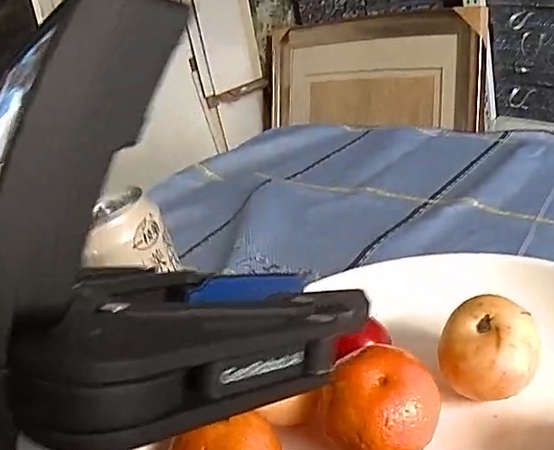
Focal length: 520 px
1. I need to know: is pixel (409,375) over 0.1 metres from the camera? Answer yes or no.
Yes
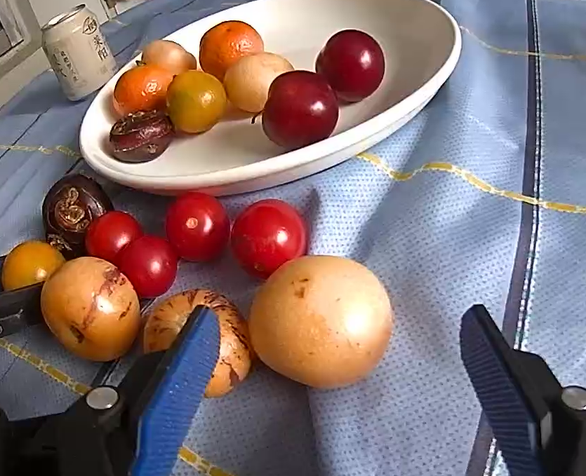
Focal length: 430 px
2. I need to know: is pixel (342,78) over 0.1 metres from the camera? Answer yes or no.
Yes
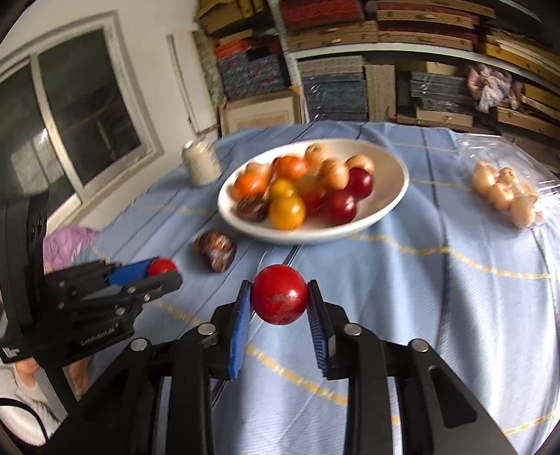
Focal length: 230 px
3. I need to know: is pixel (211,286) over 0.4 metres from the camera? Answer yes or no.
No
